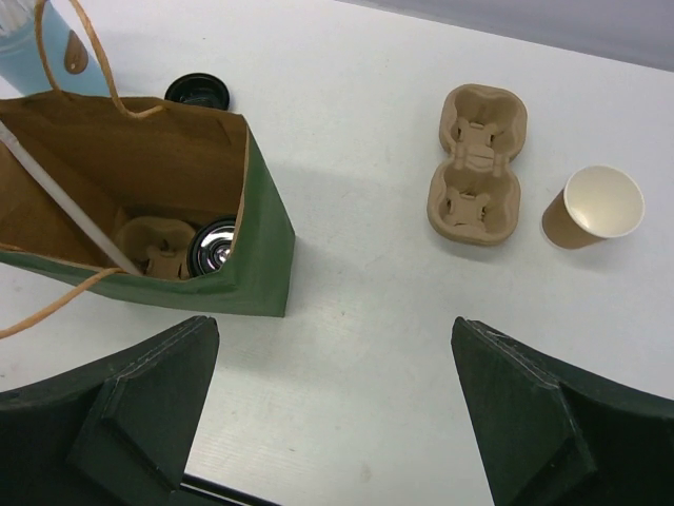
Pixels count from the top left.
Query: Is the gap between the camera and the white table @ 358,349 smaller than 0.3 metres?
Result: no
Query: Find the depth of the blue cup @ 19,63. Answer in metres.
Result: I'd say 0.481 metres.
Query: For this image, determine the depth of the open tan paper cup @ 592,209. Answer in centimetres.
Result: Its depth is about 45.6 centimetres.
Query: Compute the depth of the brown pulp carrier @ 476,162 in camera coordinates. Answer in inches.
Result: Its depth is about 19.8 inches.
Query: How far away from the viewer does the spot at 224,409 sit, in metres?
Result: The depth is 0.482 metres.
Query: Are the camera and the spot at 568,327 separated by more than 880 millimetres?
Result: no
